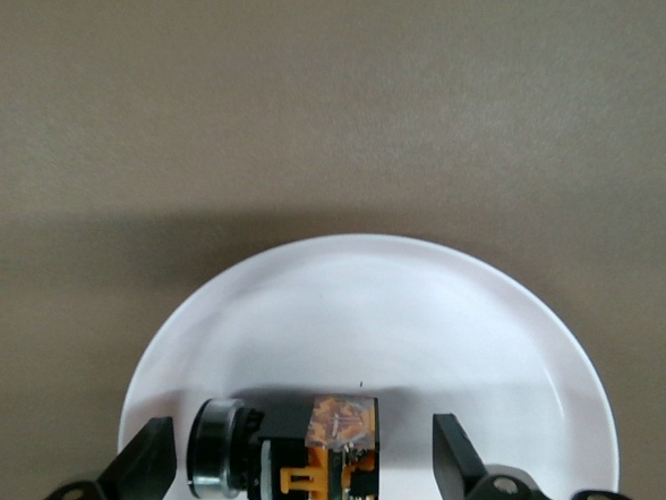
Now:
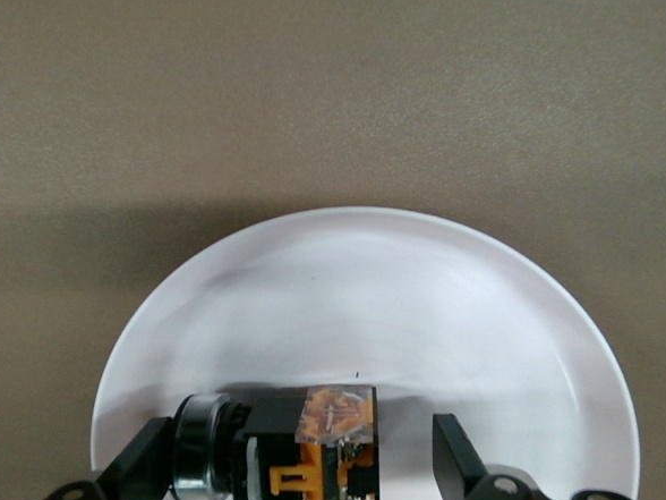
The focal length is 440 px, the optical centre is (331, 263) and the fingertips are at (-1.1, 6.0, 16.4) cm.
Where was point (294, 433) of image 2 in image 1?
[303, 437]
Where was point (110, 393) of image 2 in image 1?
[138, 397]
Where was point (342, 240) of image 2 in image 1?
[348, 262]
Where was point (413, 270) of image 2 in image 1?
[412, 289]
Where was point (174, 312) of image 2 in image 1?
[196, 326]
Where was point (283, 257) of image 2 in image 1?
[294, 277]
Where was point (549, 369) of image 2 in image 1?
[536, 378]
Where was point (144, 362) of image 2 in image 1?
[168, 369]
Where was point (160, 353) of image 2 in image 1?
[183, 361]
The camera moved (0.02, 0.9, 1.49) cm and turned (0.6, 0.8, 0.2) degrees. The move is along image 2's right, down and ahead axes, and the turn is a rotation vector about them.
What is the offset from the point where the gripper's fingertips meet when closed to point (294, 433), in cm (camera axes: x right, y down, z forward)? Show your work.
In image 1: (303, 437)
Lens distortion: small
Corrected for the turn = (303, 437) rotated by (-0.6, -0.8, -0.2) degrees = (297, 443)
Disparity in y = 443 - 433 = 10 px
Pixels from centre = 443 - 263 = 180 px
Depth = (focal length * move down - pixels from centre * move ahead) / disparity = (440 * 0.9 - 180 * 1.49) / 10 = (396 - 268.2) / 10 = 127.8 / 10 = 12.8 cm
Right of the camera = (x - centre x) * depth / focal length = (294 - 331) * 12.8 / 440 = -1.1 cm
Down from the camera = (y - centre y) * depth / focal length = (433 - 263) * 12.8 / 440 = 4.9 cm
From the fingertips = (right, down, depth) - fingertips = (-1.1, 4.9, 12.8) - (-1.1, 6.0, 16.4) = (0.0, -1.1, -3.6) cm
If I closed now, would that point be between the fingertips? maybe
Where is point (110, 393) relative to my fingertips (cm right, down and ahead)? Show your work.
In image 1: (138, 397)
Lens distortion: small, but the point shifts too little to triangulate reliably
Estimated depth: about 14.9 cm
Right of the camera: about -7.6 cm
Down from the camera: about 4.5 cm
From the fingertips = (right, down, depth) - fingertips = (-7.6, 4.5, 14.9) - (-1.1, 6.0, 16.4) = (-6.5, -1.5, -1.5) cm
If I closed now, would that point be between the fingertips? no
